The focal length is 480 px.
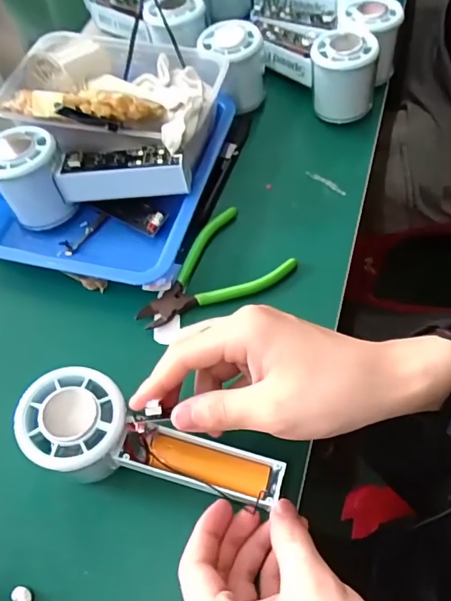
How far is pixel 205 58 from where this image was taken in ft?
1.400

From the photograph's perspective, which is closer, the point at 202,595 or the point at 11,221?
the point at 202,595

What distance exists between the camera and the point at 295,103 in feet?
1.599

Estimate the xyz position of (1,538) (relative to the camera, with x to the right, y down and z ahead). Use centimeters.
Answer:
(-13.5, 14.4, 28.6)

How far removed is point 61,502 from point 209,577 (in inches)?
4.66

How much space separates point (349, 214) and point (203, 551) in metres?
0.288

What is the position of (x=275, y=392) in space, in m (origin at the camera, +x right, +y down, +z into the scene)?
(0.025, 0.046, 0.234)

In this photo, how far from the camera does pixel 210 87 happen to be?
426 millimetres

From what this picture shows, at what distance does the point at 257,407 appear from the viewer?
237 mm

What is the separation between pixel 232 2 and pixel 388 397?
1.611 ft

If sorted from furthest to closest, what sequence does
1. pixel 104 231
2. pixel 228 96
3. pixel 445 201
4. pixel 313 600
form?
1. pixel 445 201
2. pixel 228 96
3. pixel 104 231
4. pixel 313 600

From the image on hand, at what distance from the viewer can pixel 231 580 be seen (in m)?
0.252

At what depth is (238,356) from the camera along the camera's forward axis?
24.9 centimetres

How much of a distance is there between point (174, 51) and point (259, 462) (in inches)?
13.66

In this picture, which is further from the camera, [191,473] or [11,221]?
[11,221]

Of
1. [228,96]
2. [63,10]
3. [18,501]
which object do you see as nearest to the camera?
[18,501]

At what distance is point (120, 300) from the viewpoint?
0.373 metres

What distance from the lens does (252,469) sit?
0.913 feet

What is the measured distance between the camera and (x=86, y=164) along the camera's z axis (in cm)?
38.0

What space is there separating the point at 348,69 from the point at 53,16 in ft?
4.239

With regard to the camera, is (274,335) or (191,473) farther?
(191,473)

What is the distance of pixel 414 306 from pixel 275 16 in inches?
26.66

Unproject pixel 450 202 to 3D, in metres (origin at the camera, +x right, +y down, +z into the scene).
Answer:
(0.308, -0.134, 0.661)
